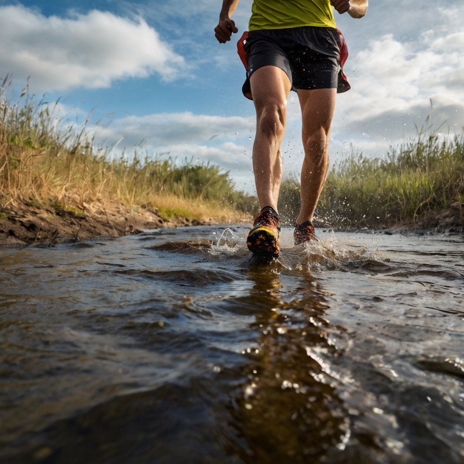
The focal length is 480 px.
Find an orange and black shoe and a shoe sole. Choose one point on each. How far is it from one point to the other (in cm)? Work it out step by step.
Orange and black shoe: pixel (265, 234), depth ≈ 171.9 cm
Shoe sole: pixel (263, 244), depth ≈ 172.5 cm
Gap in the image plane ≈ 3.6 cm
Depth gap = 172.5 − 171.9 = 0.6 cm
Total distance = √(gap in the image plane² + depth gap²) = √(3.6² + 0.6²) = 3.6 cm
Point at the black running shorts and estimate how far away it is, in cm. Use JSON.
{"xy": [296, 55], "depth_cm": 215.9}
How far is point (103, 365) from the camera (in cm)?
99.2
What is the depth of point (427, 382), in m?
0.972
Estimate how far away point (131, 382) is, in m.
0.956
